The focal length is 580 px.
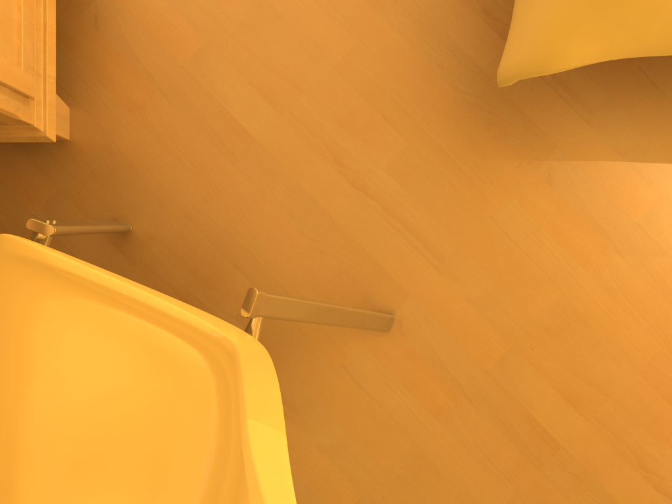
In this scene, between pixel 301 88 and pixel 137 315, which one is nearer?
pixel 137 315

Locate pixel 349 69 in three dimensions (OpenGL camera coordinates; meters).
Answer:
(0.02, 0.34, -1.08)

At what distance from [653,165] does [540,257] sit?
0.89ft

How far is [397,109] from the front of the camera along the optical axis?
3.54 ft

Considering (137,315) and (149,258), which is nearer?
(137,315)

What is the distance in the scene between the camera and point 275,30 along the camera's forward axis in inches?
42.4

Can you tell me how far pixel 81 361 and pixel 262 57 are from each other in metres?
0.66

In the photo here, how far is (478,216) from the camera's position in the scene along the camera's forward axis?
3.54ft

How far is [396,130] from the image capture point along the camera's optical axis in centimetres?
108

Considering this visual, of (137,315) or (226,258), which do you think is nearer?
(137,315)

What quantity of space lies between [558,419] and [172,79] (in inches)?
37.5

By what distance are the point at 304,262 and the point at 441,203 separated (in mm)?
277

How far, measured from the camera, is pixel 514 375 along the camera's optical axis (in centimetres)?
108

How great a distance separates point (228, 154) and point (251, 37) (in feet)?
0.72

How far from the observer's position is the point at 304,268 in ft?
3.54

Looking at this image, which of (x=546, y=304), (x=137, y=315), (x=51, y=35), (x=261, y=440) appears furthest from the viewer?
(x=546, y=304)

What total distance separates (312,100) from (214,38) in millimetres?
213

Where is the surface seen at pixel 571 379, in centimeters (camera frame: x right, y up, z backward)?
(44, -24, -108)

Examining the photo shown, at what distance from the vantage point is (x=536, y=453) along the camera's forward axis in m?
1.08

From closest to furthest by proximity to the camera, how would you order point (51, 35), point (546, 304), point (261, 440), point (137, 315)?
1. point (261, 440)
2. point (137, 315)
3. point (51, 35)
4. point (546, 304)

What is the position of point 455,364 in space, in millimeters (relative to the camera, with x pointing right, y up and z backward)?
(221, -208, -1078)

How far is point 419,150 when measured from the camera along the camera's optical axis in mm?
1078

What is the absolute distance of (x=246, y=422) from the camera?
44 cm
